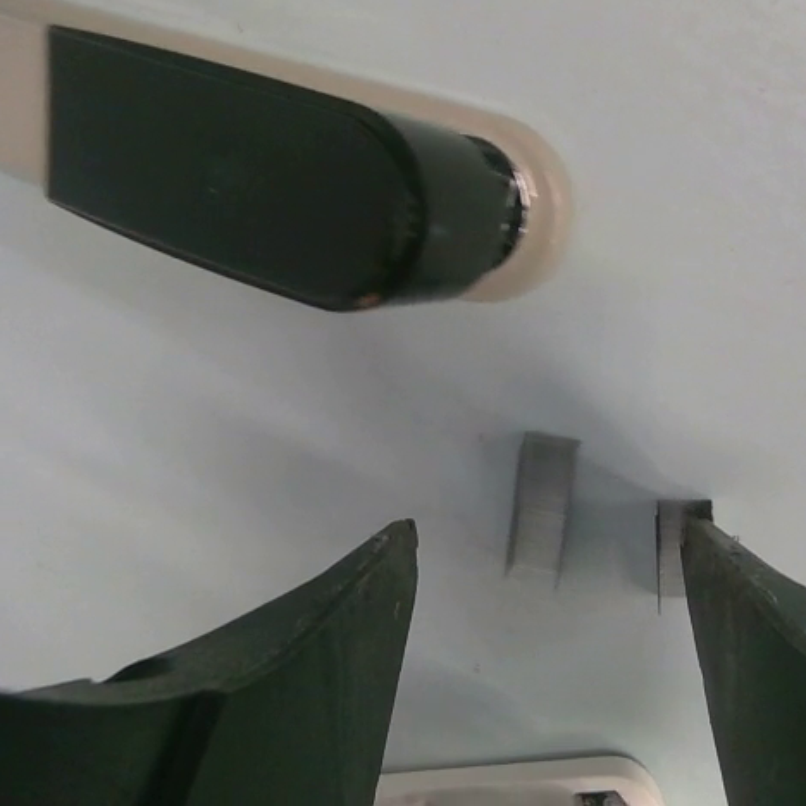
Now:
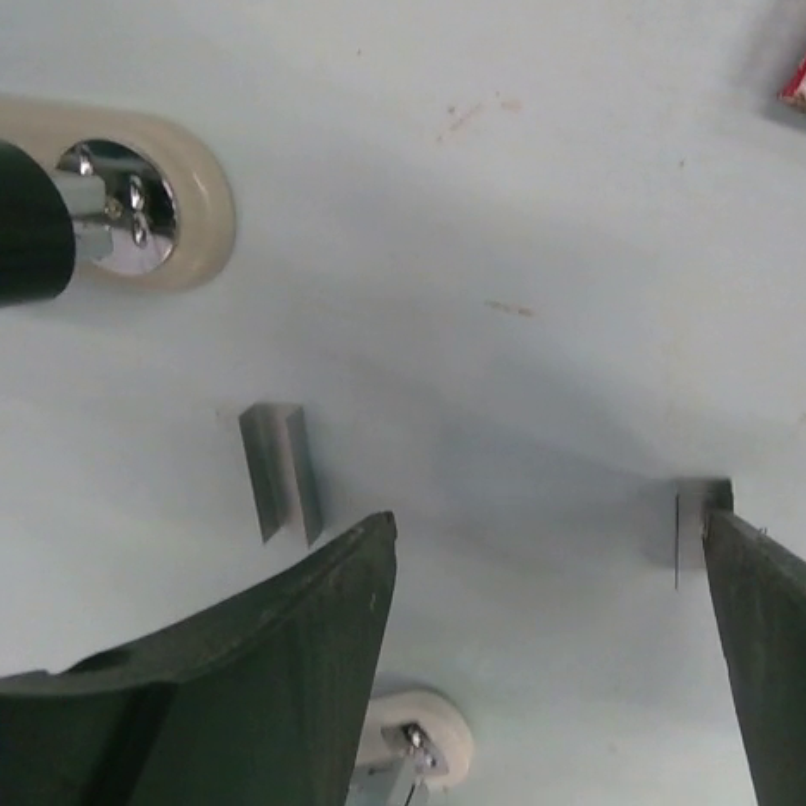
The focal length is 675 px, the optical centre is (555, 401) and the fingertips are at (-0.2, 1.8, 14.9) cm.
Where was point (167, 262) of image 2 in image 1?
[499, 271]
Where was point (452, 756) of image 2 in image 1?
out of view
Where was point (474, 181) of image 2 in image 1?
out of view
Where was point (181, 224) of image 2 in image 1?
[526, 235]
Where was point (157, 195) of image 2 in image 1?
[518, 202]
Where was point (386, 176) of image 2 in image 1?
[753, 219]
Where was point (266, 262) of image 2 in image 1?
[582, 286]
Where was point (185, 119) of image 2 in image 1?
[550, 128]
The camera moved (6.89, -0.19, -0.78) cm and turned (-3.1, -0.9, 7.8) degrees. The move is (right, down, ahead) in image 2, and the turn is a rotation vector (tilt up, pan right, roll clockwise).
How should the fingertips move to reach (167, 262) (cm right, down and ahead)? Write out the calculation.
Match in image 1: (499, 271)
Lens distortion: small
With the camera's turn undone = (499, 271) rotated by (3.1, 0.9, -7.8) degrees = (489, 241)
Disparity in x = 489 - 167 = 322 px
Pixels from centre = 489 - 555 = -66 px
Depth = (focal length · move right - pixels from centre · move ahead) / disparity = (675 · 6.89 - (-66) · (-0.78)) / 322 = (4650.75 - 51.48) / 322 = 4599.27 / 322 = 14.3 cm
Right of the camera = (x - centre x) · depth / focal length = (167 - 555) · 14.3 / 675 = -8.2 cm
Down from the camera = (y - centre y) · depth / focal length = (262 - 401) · 14.3 / 675 = -2.9 cm
Offset = (right, down, depth) - fingertips = (-8.2, -2.9, 14.3) - (-0.2, 1.8, 14.9) = (-8.0, -4.7, -0.6) cm
Between the fingers? no
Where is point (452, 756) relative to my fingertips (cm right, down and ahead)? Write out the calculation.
Match in image 1: out of view, so can't triangulate
Estimated depth ≈ 18.5 cm
Right of the camera = (x - centre x) · depth / focal length = (452 - 555) · 18.5 / 675 = -2.8 cm
Down from the camera = (y - centre y) · depth / focal length = (756 - 401) · 18.5 / 675 = 9.7 cm
Offset = (right, down, depth) - fingertips = (-2.8, 9.7, 18.5) - (-0.2, 1.8, 14.9) = (-2.6, 7.9, 3.6) cm
Between the fingers? no
